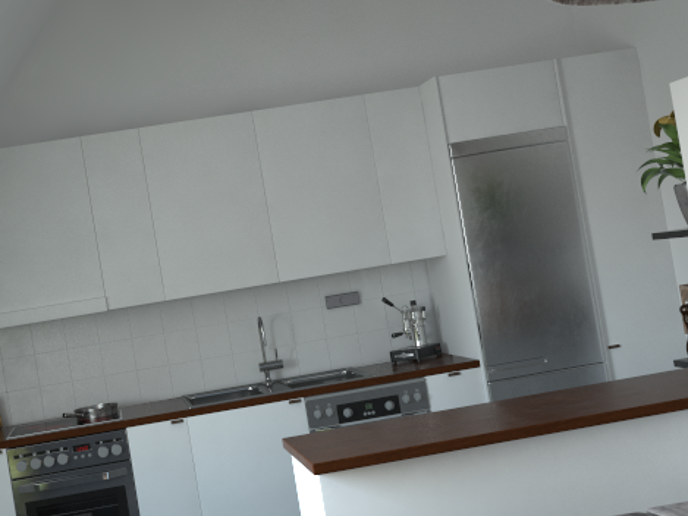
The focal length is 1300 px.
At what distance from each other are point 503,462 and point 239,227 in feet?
9.11

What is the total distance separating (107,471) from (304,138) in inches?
77.9

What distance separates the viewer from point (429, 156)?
692 cm

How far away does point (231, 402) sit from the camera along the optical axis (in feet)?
21.0

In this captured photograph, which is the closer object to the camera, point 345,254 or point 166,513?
point 166,513

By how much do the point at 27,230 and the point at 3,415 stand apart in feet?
3.59

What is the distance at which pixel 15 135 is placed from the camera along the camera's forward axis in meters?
6.98

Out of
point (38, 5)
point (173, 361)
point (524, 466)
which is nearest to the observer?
point (524, 466)

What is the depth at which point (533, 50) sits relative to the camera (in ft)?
24.7

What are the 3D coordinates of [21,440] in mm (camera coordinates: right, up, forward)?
(-1564, -887, 6222)

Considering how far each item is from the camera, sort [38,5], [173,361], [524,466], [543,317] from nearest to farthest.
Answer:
[524,466], [38,5], [543,317], [173,361]

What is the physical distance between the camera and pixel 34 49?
669 cm

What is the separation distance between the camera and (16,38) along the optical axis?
6.03 metres

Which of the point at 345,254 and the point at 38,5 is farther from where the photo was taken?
the point at 345,254

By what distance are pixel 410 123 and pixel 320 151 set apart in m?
0.50

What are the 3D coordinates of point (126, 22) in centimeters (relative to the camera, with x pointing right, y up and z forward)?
(-120, 130, 710)

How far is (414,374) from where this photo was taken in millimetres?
6578

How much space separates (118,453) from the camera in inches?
247

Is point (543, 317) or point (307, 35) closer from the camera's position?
point (543, 317)

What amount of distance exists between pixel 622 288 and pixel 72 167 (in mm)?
2877

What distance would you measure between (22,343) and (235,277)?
1260mm

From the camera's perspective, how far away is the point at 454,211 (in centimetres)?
666

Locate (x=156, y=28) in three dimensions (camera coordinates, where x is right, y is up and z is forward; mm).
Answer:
(-1040, 1273, 7129)
